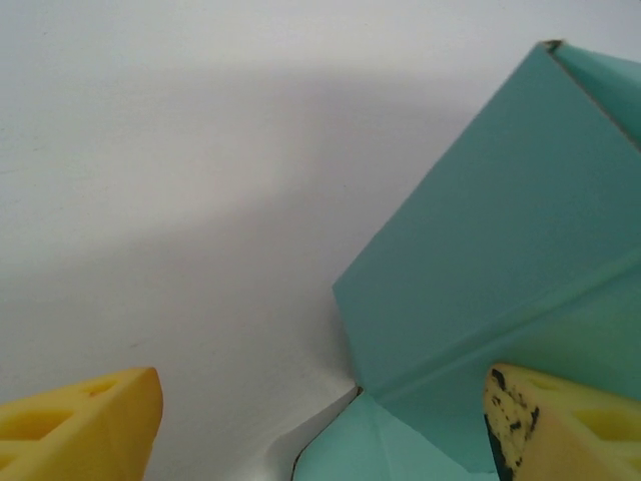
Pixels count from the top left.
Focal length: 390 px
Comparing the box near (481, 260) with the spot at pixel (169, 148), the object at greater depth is the spot at pixel (169, 148).
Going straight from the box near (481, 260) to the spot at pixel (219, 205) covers 9.8 cm.
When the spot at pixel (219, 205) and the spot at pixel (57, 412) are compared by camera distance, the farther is the spot at pixel (219, 205).
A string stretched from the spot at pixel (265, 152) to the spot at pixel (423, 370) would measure 10.8 cm.
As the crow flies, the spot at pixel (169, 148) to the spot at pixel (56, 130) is 3.7 cm.
